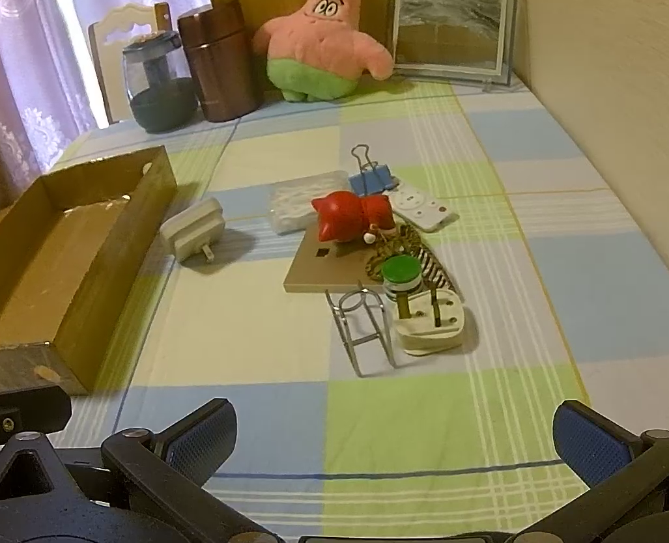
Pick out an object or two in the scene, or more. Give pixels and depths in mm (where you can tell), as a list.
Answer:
- white plug (429, 325): 332 mm
- red figurine (346, 214): 417 mm
- green-capped jar (401, 276): 360 mm
- wire rack (364, 331)

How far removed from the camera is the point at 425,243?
435 mm

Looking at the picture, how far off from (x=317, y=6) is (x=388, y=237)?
1.564 feet

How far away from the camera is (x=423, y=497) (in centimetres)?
25.6

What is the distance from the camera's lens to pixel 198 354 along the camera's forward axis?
382mm

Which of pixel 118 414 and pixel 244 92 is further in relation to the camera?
pixel 244 92

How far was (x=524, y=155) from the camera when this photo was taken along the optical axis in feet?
1.720

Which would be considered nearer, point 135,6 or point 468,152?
point 468,152

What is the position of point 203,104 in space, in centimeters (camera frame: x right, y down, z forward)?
(-22.6, -28.0, 77.1)

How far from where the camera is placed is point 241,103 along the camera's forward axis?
0.765 m

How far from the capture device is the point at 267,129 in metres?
0.705

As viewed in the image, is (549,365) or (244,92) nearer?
(549,365)

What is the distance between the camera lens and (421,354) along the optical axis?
336 mm

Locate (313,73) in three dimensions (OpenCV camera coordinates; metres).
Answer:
(-0.037, -0.298, 0.696)

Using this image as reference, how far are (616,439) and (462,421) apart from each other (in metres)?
0.213

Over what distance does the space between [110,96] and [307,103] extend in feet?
3.618

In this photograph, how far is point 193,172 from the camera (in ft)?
2.113

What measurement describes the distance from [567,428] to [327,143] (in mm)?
563
